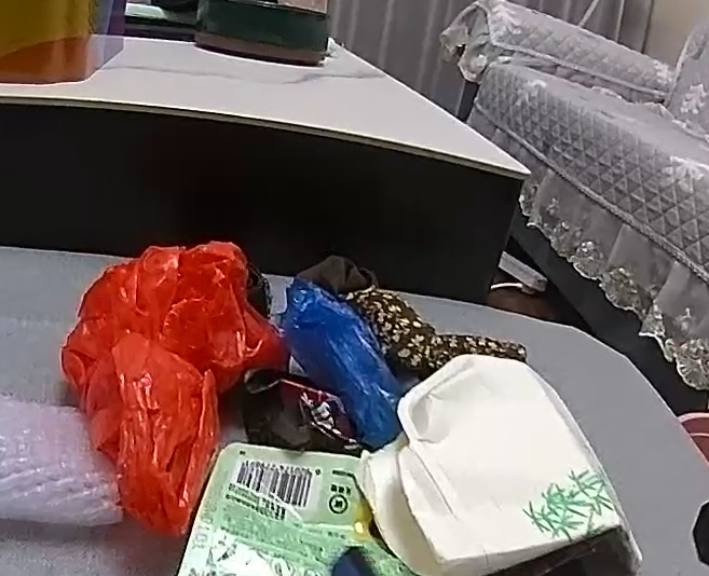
The direct distance between the blue bag at pixel 340,344 and the red plastic bag at pixel 167,366 works out to 83 mm.
The distance from the low table at pixel 264,107 to the spot at 413,422 is 249 mm.
Between the spot at 24,493 and the spot at 121,8, the distance is 468 mm.
Looking through the camera, the red plastic bag at pixel 167,366 is about 224 mm away.
Looking through the camera, the blue bag at pixel 340,344 is about 282 mm away.
The low table at pixel 264,107 is at a depth of 416 mm.
In the comparison between the spot at 249,170 and the spot at 193,537, the closer to the camera is the spot at 193,537.
The nearer to the camera, of the spot at 413,422 and the spot at 636,265, is the spot at 413,422.
